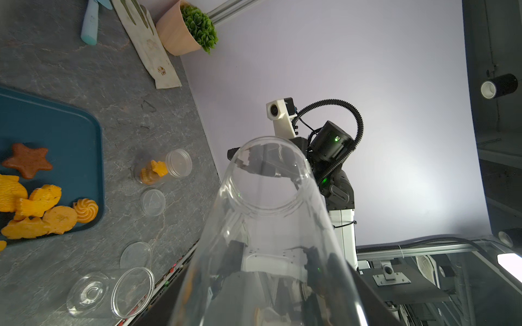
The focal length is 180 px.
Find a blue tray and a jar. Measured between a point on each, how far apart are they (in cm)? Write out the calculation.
Blue tray: at (68, 125), depth ~ 33.9 cm
Jar: at (173, 165), depth ~ 40.8 cm
Offset in the image plane ~ 17.7 cm
Depth offset = 40.8 - 33.9 = 6.9 cm
Straight-line distance = sqrt(offset in the image plane**2 + depth offset**2) = sqrt(17.7**2 + 6.9**2) = 19.0 cm
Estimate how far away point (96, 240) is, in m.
0.34
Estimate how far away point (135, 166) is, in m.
0.44
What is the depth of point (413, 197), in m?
0.67
